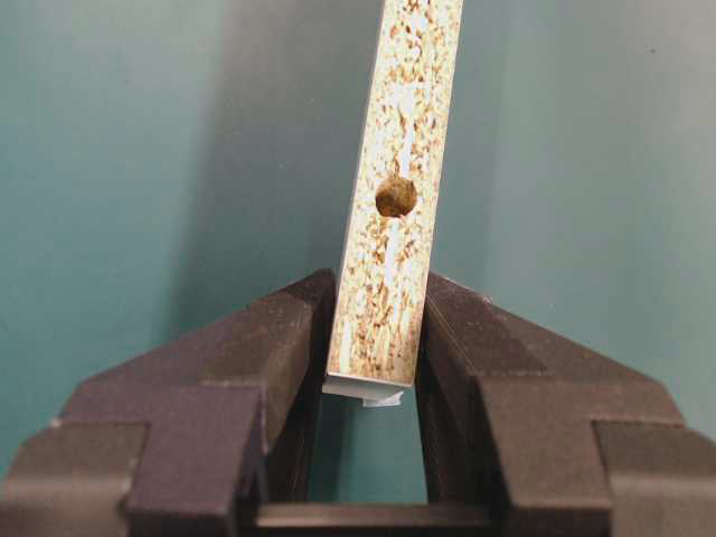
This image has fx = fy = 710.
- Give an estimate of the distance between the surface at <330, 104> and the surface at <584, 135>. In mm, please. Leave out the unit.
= 68
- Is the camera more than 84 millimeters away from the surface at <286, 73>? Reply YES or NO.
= YES
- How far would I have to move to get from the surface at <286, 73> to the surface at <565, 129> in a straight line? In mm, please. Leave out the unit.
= 75
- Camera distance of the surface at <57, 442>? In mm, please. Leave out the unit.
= 81
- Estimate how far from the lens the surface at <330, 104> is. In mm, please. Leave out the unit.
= 186
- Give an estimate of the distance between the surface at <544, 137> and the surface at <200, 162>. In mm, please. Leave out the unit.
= 90
